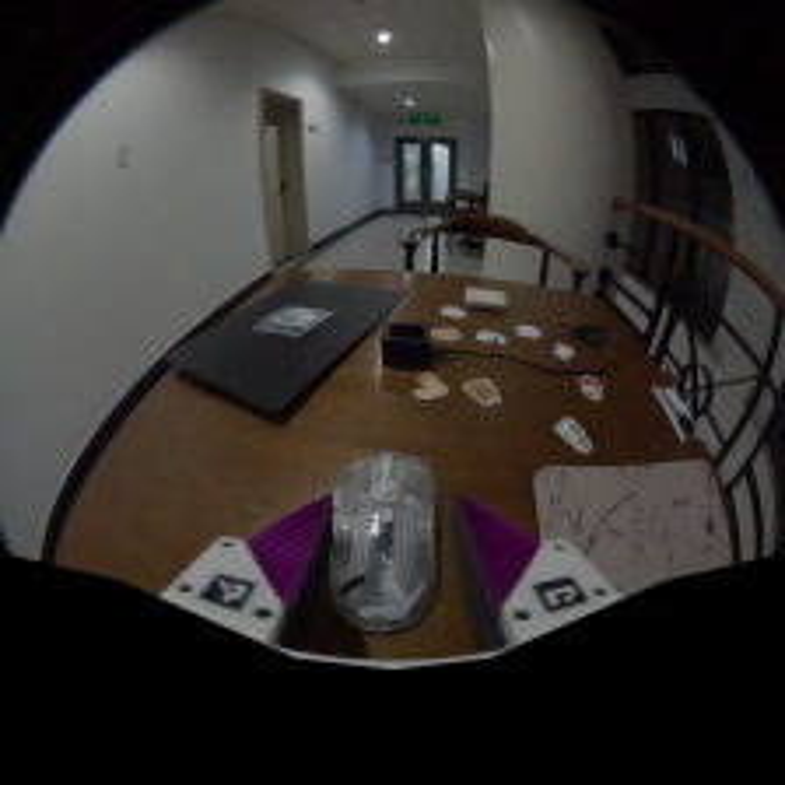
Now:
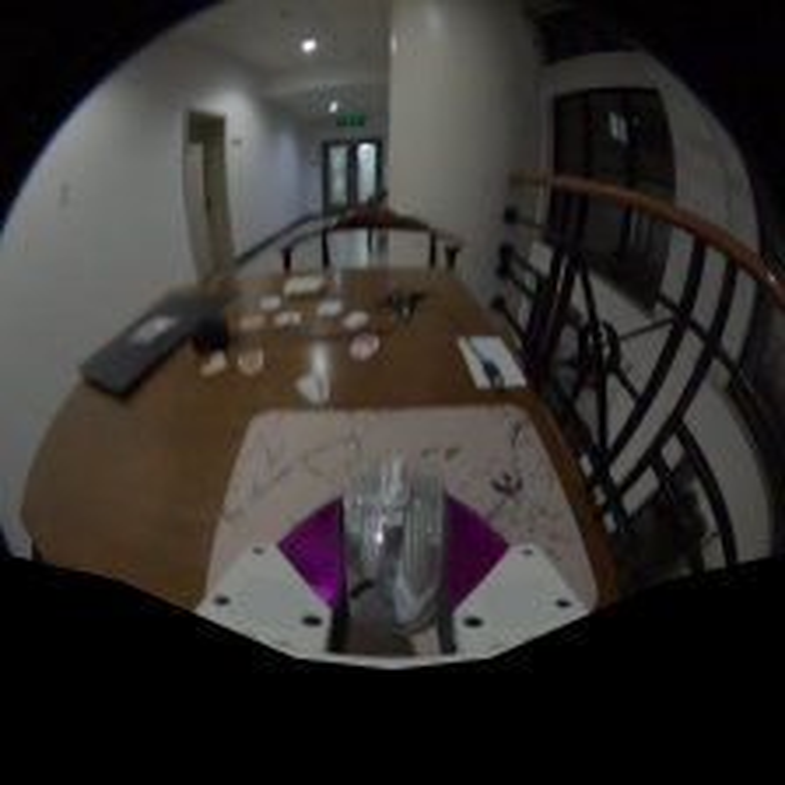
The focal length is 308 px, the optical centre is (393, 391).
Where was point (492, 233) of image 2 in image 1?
[594, 255]
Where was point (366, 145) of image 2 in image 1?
[439, 145]
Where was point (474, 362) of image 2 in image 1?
[672, 414]
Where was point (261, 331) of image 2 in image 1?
[466, 350]
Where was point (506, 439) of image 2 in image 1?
[705, 488]
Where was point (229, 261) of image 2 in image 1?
[304, 248]
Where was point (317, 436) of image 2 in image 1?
[605, 495]
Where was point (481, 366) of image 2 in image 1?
[677, 418]
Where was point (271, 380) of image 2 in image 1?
[522, 421]
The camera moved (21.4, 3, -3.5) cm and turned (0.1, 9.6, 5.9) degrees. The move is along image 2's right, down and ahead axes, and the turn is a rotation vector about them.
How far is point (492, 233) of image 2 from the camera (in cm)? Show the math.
Match in image 1: (594, 255)
Lens distortion: too large to triangulate
Estimated depth ≈ 131.0 cm
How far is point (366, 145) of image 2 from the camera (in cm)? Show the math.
Match in image 1: (439, 145)
Lens distortion: too large to triangulate
Estimated depth ≈ 495.2 cm
